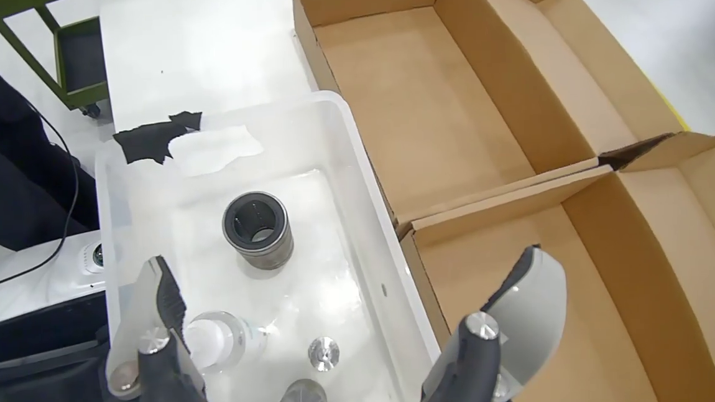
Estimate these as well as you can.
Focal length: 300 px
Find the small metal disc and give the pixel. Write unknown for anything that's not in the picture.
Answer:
[323, 353]
